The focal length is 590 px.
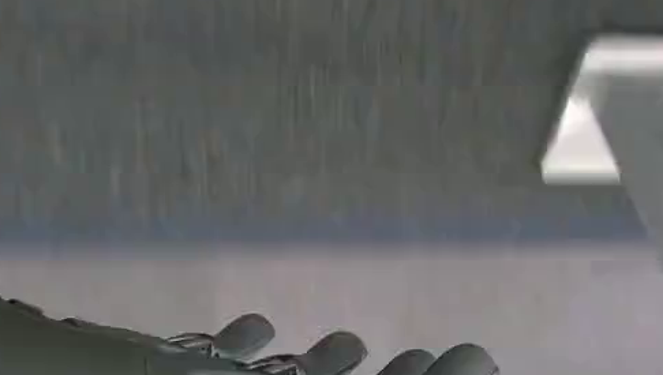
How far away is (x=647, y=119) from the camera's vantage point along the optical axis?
3.876 feet

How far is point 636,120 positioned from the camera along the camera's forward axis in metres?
1.18

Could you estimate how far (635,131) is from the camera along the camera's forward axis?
1164mm

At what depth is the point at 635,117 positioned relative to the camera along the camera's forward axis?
118.4 cm
